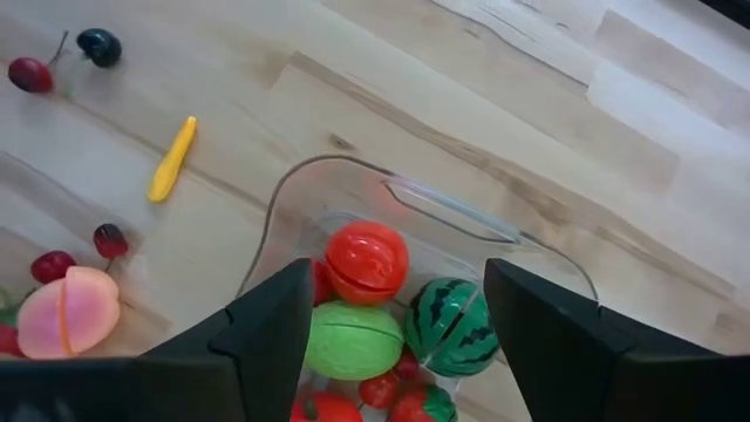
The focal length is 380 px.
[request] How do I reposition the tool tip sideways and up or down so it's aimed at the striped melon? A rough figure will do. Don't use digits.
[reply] Right: three centimetres, down: nine centimetres
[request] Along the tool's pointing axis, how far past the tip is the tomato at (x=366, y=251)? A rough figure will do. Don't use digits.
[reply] Twelve centimetres
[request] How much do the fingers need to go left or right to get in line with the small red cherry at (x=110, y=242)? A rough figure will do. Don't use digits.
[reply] Left: nineteen centimetres
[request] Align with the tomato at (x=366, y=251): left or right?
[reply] Left
